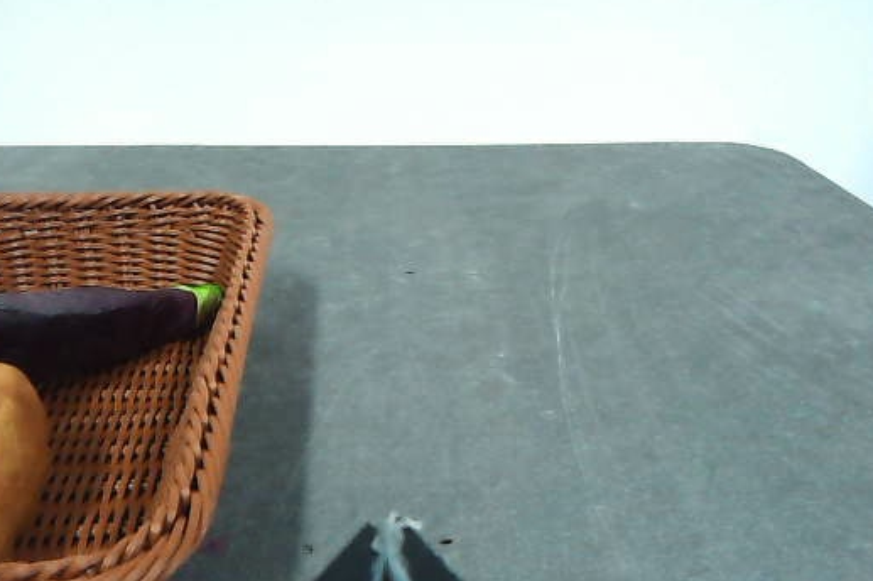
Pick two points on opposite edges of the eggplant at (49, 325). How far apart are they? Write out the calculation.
Real size ≈ 3.9 cm
Opposite edges: (48, 291), (52, 383)
Size in pixels = sqrt((52 - 48)^2 + (383 - 291)^2) = 92 px
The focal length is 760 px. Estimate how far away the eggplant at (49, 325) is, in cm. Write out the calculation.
Distance from the camera = focal length * real size / size in pixels = 760 * 3.9 / 92 = 32.2 cm
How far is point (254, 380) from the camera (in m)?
0.388
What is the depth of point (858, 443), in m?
0.350
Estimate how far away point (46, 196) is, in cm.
41.2
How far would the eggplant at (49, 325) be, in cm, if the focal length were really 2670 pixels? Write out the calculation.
Distance from the camera = focal length * real size / size in pixels = 2670 * 3.9 / 92 = 113.2 cm
